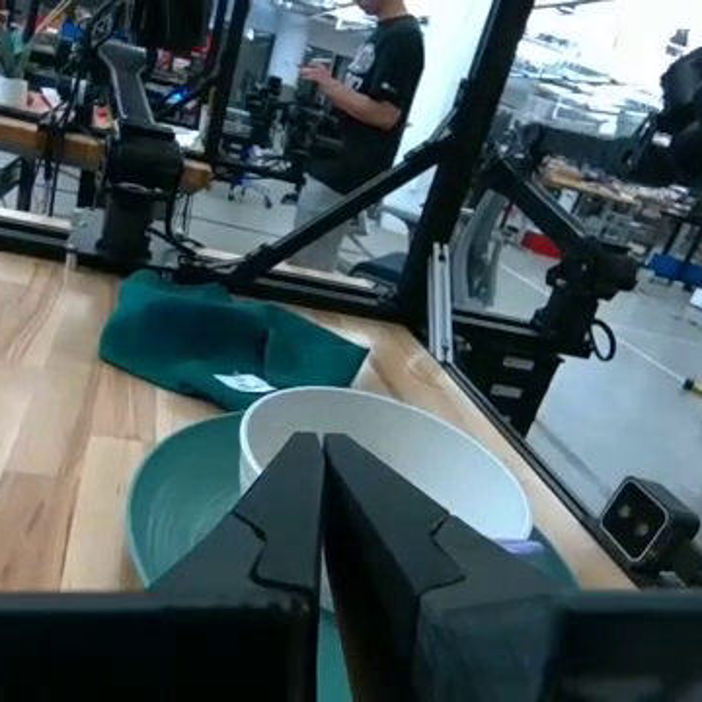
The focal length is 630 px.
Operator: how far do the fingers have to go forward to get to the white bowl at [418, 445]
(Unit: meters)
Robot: 0.250
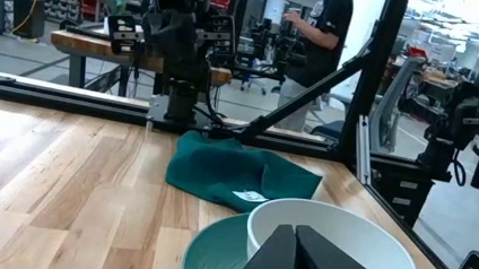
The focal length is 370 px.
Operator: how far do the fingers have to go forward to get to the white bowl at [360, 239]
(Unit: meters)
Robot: 0.242
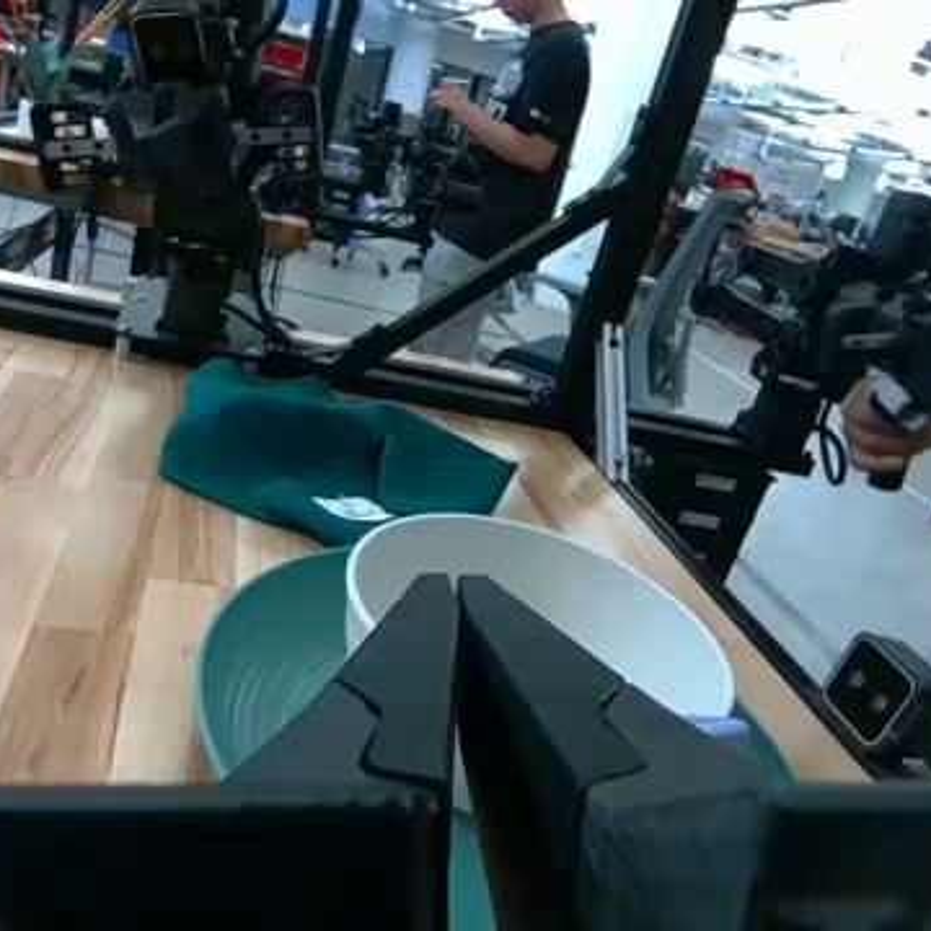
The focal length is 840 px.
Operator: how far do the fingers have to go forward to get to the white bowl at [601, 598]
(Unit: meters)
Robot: 0.245
